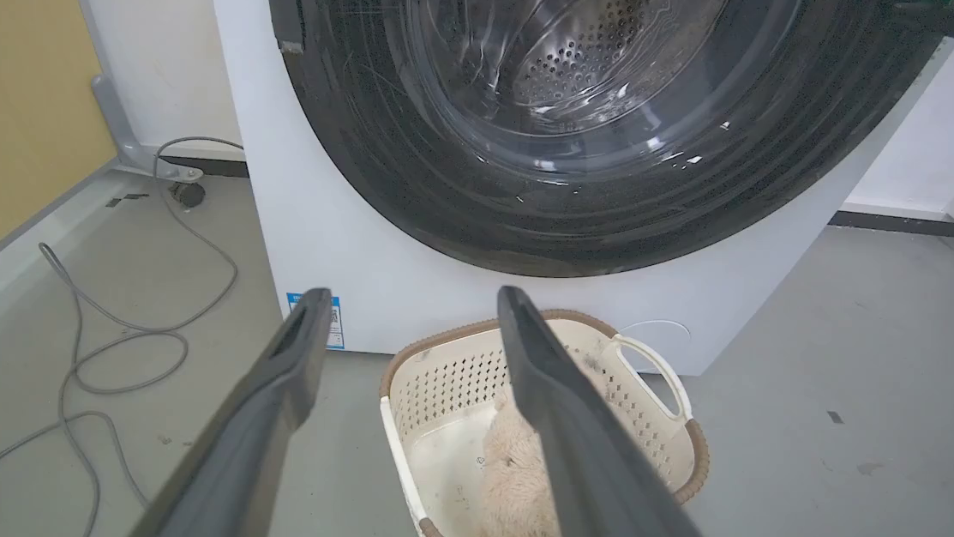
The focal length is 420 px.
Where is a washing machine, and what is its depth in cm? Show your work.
Position in the image: (592, 141)
Edges: (251, 175), (861, 175)
Size in pixels = 861 − 251 = 610 px
Actual size ≈ 62.3 cm
Distance = focal length × actual size / size in pixels = 420 × 62.3 / 610 = 42.9 cm
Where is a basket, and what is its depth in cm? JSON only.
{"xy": [444, 378], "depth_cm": 53.4}
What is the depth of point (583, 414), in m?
0.067
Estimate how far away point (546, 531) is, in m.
0.354
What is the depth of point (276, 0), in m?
0.302
